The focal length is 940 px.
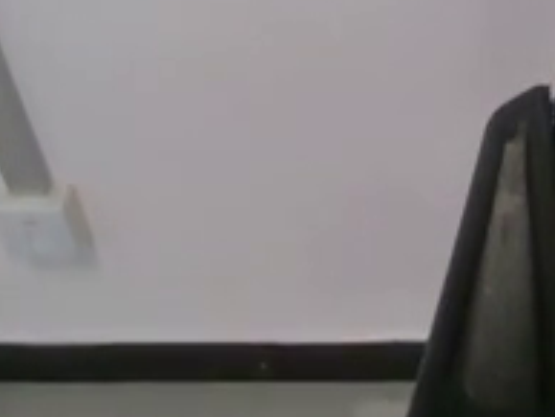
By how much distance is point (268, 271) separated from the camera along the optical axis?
77.5 centimetres

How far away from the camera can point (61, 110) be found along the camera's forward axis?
68.2 cm

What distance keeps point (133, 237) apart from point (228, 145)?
12.6cm

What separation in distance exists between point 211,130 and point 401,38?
15.4cm

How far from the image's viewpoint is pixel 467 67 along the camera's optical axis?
24.13 inches

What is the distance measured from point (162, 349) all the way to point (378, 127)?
30.7 cm

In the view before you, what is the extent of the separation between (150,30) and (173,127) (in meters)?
0.08

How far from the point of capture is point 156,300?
0.81 meters

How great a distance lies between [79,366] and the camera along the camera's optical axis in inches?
34.36

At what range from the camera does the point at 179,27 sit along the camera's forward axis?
62.1cm

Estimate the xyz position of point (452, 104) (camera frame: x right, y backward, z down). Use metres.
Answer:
(0.120, -0.635, -0.071)

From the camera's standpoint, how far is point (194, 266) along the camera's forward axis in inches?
30.63

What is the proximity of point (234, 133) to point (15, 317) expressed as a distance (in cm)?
28.6

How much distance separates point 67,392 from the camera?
89.0 cm

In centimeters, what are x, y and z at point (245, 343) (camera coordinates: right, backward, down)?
(-2.3, -83.5, 11.5)

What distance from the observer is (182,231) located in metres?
0.75

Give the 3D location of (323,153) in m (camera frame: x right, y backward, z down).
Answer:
(0.035, -0.681, -0.040)
